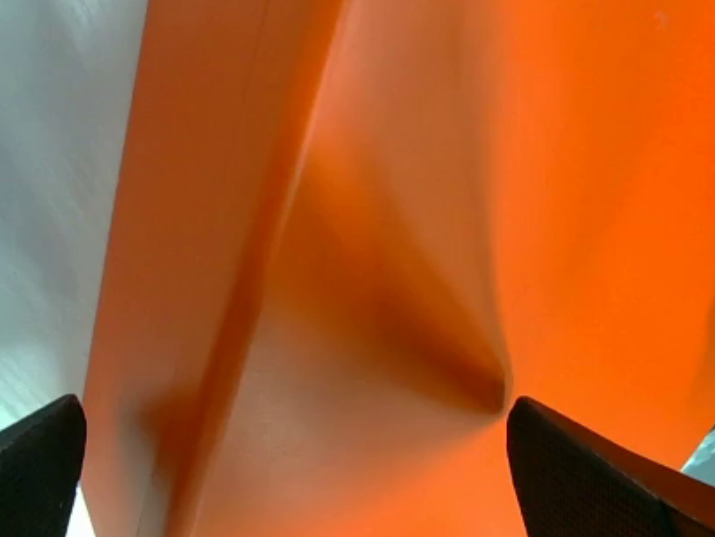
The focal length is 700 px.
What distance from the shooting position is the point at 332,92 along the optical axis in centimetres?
9.0

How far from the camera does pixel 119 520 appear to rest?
0.459ft

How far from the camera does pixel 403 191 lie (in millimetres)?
104

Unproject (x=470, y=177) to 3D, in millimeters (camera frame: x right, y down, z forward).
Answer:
(17, -14, 110)

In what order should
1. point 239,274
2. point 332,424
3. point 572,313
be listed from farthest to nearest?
point 572,313 > point 332,424 > point 239,274

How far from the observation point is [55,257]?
15.1 cm

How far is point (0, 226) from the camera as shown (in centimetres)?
14.1

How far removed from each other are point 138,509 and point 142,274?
0.152 ft

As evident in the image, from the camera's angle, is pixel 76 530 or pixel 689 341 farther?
pixel 76 530

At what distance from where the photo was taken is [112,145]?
0.146 metres

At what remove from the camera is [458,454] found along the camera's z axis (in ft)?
0.492

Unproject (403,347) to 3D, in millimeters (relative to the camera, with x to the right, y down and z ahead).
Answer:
(8, 14, 123)

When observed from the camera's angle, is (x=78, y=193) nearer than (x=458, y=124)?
No

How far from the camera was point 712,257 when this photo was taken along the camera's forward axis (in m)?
0.161

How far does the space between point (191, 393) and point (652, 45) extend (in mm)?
93

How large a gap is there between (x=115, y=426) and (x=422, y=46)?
3.96 inches

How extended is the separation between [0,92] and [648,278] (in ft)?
0.446

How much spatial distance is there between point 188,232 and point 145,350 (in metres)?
0.029

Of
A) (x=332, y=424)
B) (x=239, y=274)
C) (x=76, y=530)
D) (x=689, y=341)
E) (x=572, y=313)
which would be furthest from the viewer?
(x=76, y=530)

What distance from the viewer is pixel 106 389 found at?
0.151 meters

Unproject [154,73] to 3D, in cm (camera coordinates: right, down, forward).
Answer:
(-3.8, -3.6, 13.0)

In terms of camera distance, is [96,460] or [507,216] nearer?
[507,216]
